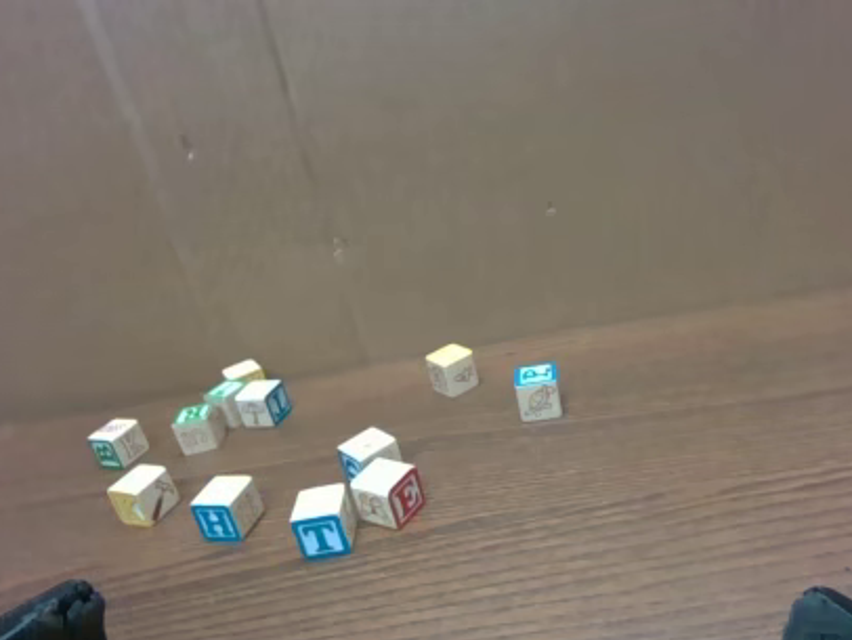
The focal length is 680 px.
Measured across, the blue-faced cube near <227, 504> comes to 4.1cm.
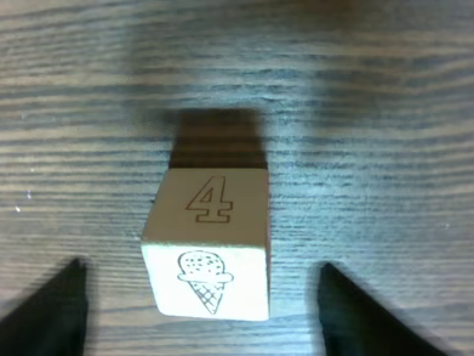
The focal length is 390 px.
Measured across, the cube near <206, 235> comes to 3.0cm.
